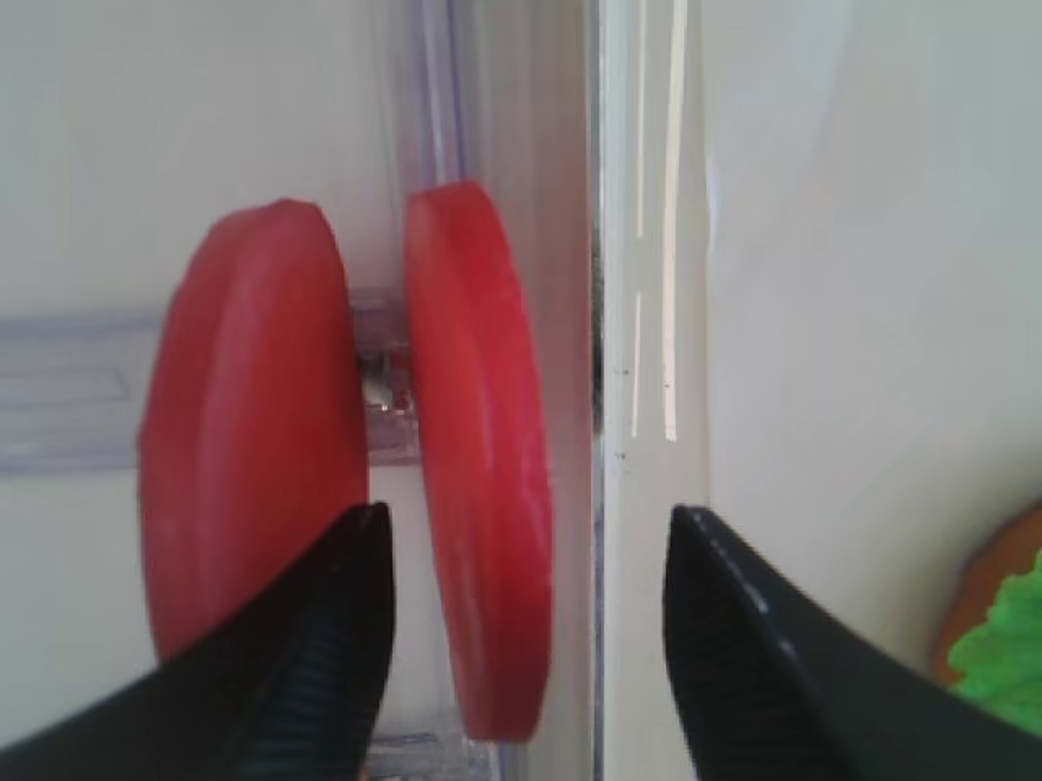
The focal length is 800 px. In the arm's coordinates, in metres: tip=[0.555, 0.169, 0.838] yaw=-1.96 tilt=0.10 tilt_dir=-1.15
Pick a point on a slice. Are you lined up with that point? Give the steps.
Slice: pixel (476, 378)
Where the gripper would land: (529, 539)
Gap right in the image ~ -0.007 m
Gap up in the image ~ 0.034 m
Image right, in the arm's axes = (cos(yaw), sin(yaw)) = (cos(-1.96), sin(-1.96)) = (-0.379, -0.925)
Image up, in the arm's axes = (-sin(yaw), cos(yaw)) = (0.925, -0.379)
Move = gap right * image right + gap up * image up = -0.007 * (-0.379, -0.925) + 0.034 * (0.925, -0.379) = (0.034, -0.006) m
New position = tip + move = (0.555, 0.169) + (0.034, -0.006) = (0.589, 0.163) m
Length of the move = sqrt(0.034**2 + (-0.006)**2) = 0.035 m
Lined up (within 0.02 m)? 0.035 >= 0.02, so no
